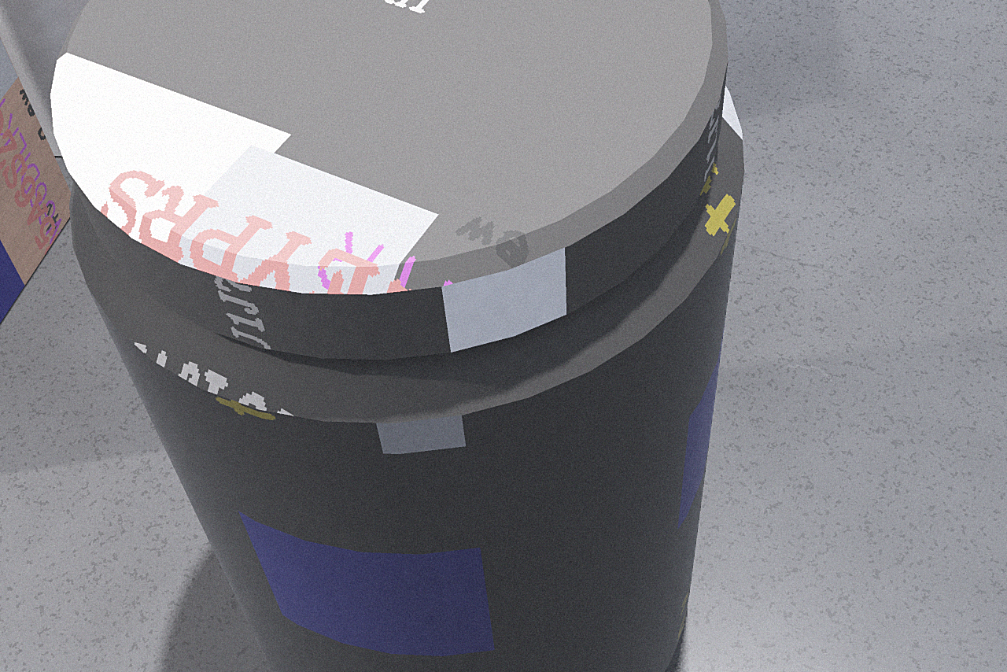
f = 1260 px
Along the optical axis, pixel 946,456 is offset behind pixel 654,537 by 8.7 centimeters.
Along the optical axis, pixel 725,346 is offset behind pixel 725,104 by 13.1 centimeters.
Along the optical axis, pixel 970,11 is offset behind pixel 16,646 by 11.1 centimeters.
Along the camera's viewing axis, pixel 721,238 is 15.5 centimeters out.
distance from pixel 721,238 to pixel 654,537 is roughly 5.6 centimeters
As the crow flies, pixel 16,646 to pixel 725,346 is 17.0 centimeters.
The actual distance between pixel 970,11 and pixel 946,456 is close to 16.0 centimeters.
